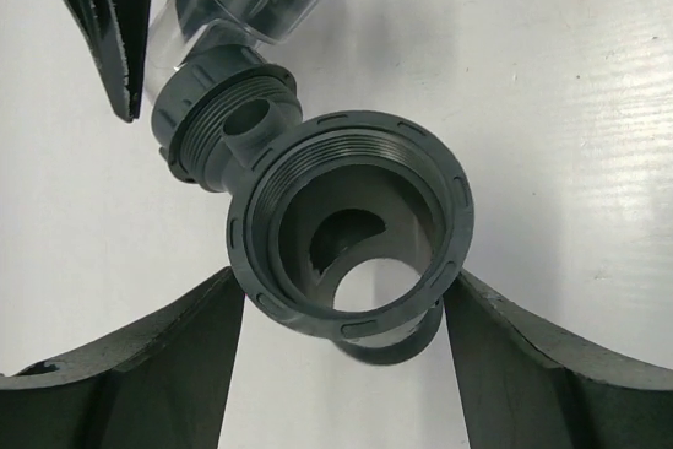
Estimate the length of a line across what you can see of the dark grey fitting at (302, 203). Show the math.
Actual size ≈ 5.5 cm
Opposite edges: (257, 305), (343, 112)
Size in pixels = √((343 − 257)² + (305 − 112)²) = 211 px
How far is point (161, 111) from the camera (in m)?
0.183
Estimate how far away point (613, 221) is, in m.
0.208
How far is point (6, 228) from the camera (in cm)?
55.7
